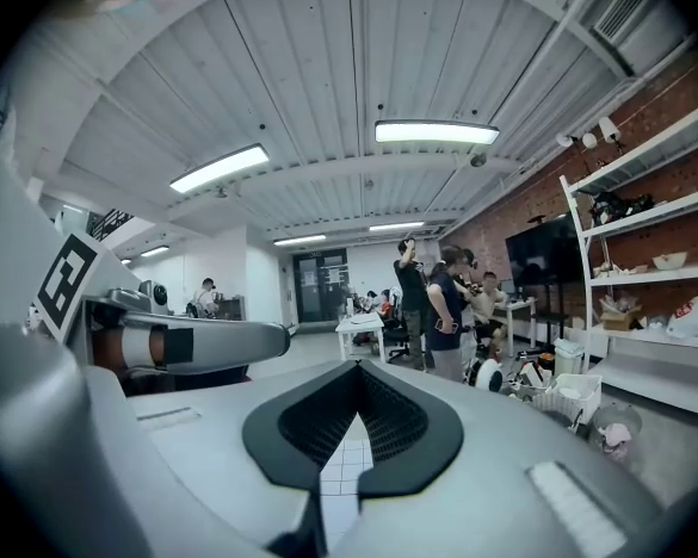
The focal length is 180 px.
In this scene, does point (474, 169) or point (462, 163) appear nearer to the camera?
point (462, 163)

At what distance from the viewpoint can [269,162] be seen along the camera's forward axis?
6.432ft

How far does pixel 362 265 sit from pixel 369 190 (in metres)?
2.351

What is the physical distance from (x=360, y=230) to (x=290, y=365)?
3384mm

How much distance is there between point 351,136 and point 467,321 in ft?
8.077

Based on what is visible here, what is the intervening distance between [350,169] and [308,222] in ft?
7.406

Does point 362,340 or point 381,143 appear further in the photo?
point 362,340

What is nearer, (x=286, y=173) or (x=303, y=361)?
(x=286, y=173)

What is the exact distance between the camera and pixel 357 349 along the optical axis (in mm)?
3468

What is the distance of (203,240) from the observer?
11.985 feet

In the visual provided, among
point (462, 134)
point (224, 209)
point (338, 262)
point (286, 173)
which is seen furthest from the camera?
point (338, 262)

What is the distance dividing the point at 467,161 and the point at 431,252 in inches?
127.19

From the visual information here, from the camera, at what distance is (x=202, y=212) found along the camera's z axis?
280.6 centimetres

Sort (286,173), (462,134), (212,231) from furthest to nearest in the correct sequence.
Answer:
1. (212,231)
2. (286,173)
3. (462,134)

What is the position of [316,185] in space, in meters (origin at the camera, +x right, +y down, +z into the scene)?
(-0.520, -1.471, 2.634)

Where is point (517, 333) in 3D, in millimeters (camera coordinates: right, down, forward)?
(2789, 932, 2246)

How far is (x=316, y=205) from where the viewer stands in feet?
10.910

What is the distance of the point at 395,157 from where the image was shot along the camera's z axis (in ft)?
6.471

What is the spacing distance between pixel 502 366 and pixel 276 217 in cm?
464.1

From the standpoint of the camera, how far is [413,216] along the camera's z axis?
3.940 meters

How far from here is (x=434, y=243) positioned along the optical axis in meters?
4.766

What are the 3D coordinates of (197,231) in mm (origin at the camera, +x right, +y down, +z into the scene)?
(-3467, -1048, 3401)

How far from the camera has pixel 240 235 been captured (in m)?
3.556
